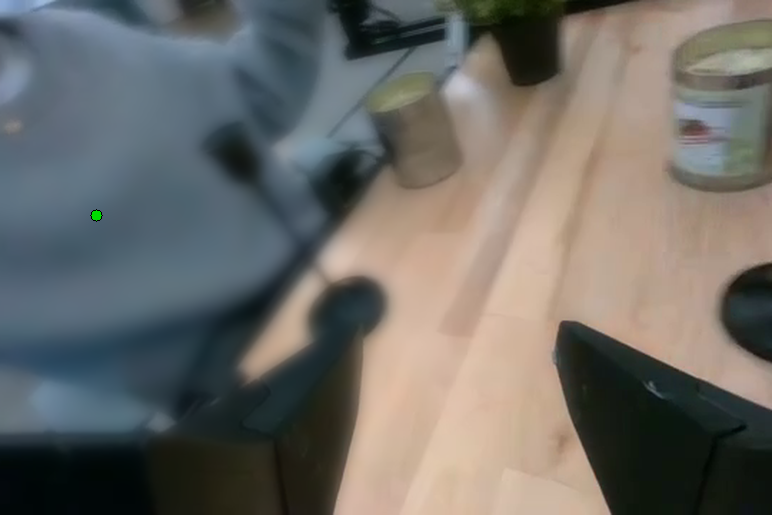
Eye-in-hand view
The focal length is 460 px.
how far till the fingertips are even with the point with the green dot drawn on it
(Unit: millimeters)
Roughly 275 millimetres.
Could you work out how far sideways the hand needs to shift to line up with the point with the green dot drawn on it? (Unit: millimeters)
Approximately 274 millimetres to the left.
